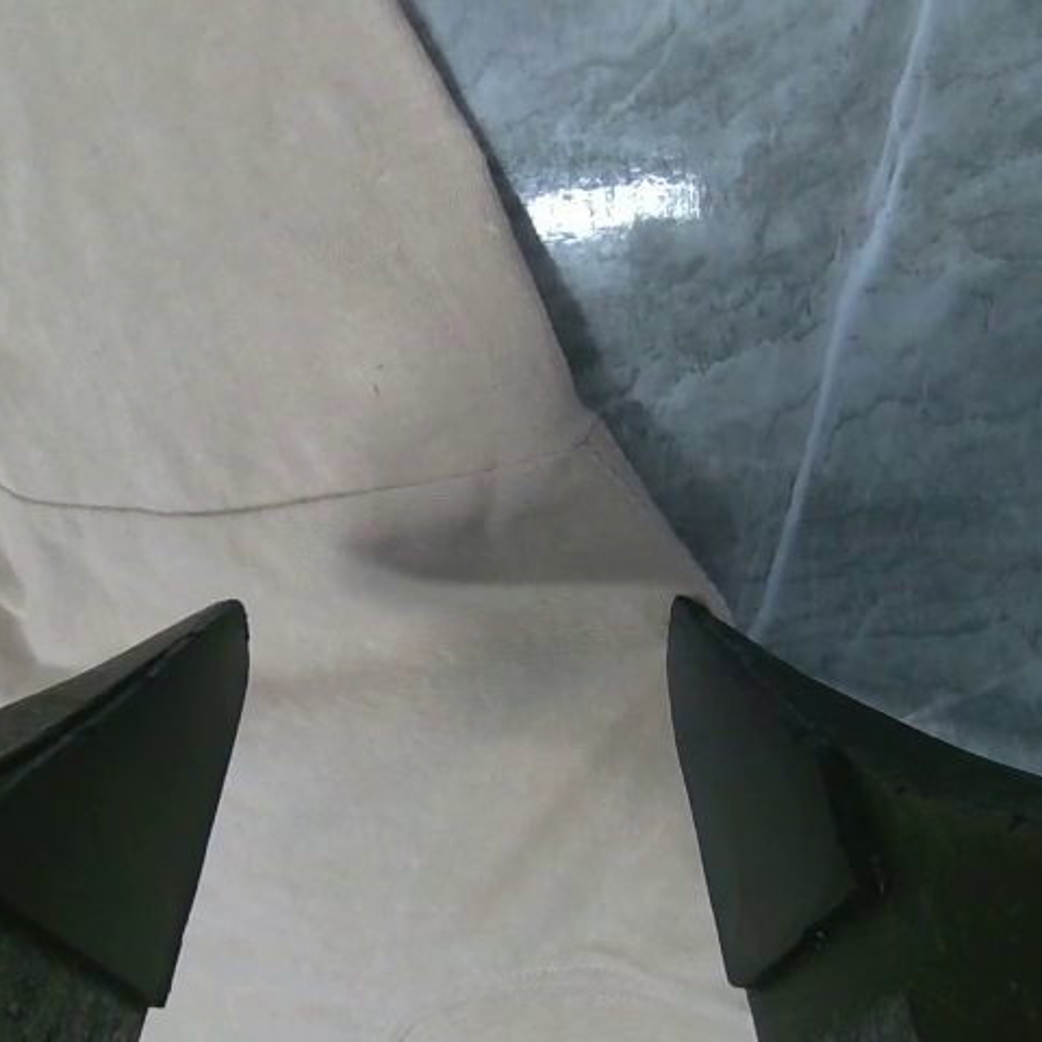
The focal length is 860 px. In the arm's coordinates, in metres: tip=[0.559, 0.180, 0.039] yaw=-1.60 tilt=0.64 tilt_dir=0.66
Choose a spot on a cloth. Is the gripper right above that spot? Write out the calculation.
Cloth: at (205, 326)
Spot straight below the gripper: (496, 581)
Error right in the picture ≈ -0.063 m
Error up in the picture ≈ 0.044 m
Picture right, in the arm's axes = (cos(yaw), sin(yaw)) = (cos(-1.60), sin(-1.60)) = (-0.029, -1.000)
Picture up, in the arm's axes = (-sin(yaw), cos(yaw)) = (1.000, -0.029)
Move = error right * picture right + error up * picture up = -0.063 * (-0.029, -1.000) + 0.044 * (1.000, -0.029) = (0.046, 0.062) m
Target = tip + move = (0.559, 0.180) + (0.046, 0.062) = (0.605, 0.242) m
Distance to move = sqrt(0.046^2 + 0.062^2) = 0.077 m
Lined up (within 0.02 m)? 0.077 >= 0.02, so no
